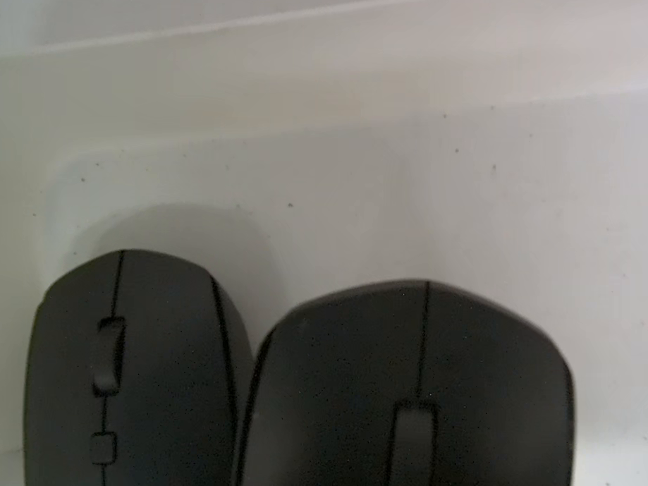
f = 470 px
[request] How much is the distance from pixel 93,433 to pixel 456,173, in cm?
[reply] 10.6
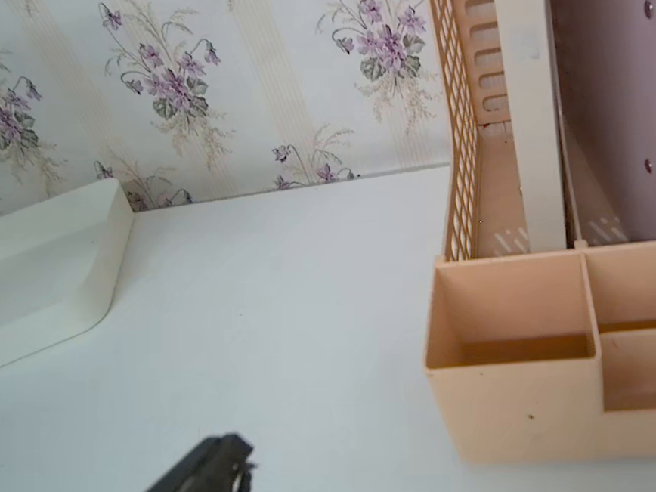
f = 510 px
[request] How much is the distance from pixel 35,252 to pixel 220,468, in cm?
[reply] 63.7
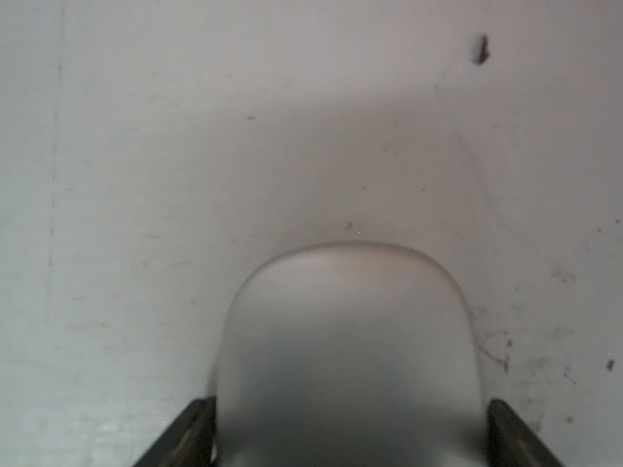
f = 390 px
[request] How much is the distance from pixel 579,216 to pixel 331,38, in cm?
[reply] 7.3
